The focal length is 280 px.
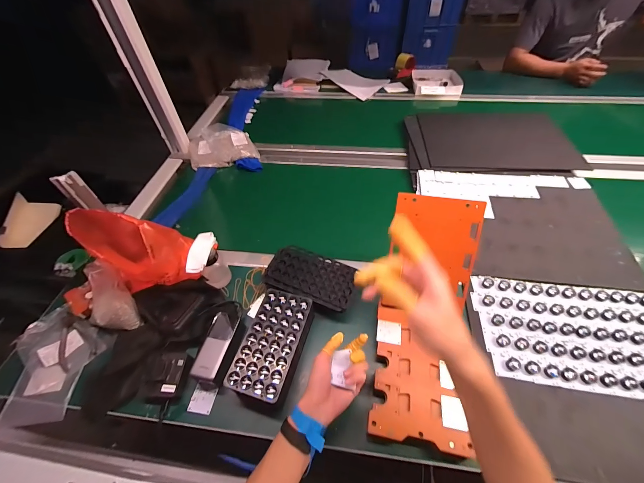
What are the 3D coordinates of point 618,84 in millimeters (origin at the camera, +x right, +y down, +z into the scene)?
(1400, -743, 1318)

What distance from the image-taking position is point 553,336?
56.0cm

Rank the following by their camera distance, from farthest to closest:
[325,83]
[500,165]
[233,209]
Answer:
[325,83]
[233,209]
[500,165]

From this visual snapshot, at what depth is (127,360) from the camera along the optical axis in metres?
0.540

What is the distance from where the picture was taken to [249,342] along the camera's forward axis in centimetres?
51.8

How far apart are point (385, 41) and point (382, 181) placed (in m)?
1.756

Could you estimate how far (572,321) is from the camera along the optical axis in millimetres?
577

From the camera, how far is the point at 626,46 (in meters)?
1.231

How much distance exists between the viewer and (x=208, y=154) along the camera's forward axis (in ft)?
3.255

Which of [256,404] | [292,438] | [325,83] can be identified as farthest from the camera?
[325,83]

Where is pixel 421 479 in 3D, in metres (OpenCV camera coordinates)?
(0.185, 0.442, 0.518)

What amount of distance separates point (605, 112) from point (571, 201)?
1.168 metres

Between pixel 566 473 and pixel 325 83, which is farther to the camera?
pixel 325 83

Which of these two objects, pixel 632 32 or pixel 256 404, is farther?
pixel 632 32

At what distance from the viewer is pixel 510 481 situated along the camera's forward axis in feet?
1.045

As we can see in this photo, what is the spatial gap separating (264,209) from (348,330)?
23.57 inches

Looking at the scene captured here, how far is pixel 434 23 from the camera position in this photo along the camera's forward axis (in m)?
1.990

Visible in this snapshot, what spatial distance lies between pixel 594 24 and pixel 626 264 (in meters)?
1.279

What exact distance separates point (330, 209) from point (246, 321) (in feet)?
1.890

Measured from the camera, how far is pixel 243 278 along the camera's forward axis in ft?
2.283

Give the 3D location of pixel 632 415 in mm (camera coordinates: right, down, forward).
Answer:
(535, 300, 481)

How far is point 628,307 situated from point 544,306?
0.172 metres

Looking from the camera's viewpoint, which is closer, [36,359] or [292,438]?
[292,438]
